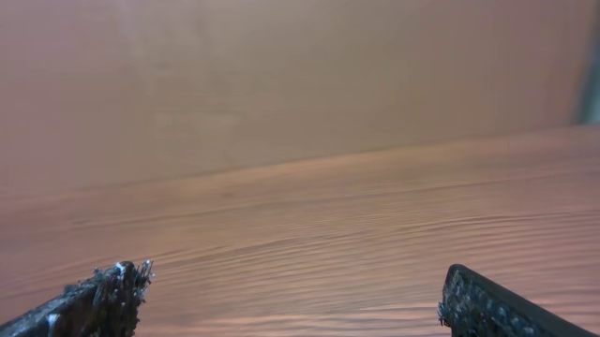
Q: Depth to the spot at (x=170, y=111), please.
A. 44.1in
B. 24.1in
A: B.
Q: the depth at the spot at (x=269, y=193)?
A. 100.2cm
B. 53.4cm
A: B.
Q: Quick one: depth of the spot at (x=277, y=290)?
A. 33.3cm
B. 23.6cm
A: A.
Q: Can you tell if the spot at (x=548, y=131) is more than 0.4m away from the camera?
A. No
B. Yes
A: B.
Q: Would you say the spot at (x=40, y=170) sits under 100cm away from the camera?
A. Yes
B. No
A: A.
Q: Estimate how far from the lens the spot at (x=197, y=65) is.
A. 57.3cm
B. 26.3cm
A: A.
